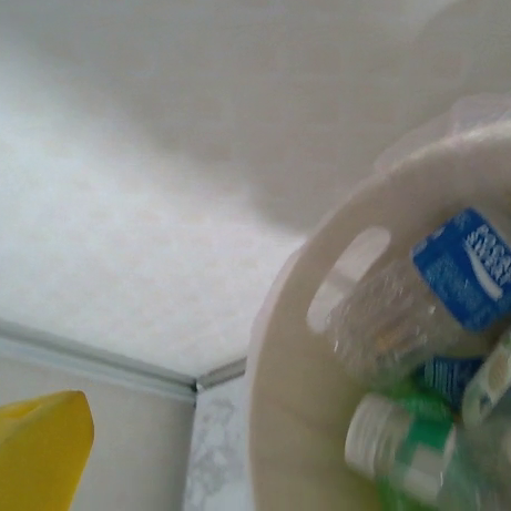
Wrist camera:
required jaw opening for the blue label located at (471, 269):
2.4 in
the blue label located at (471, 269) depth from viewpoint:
9.3 in
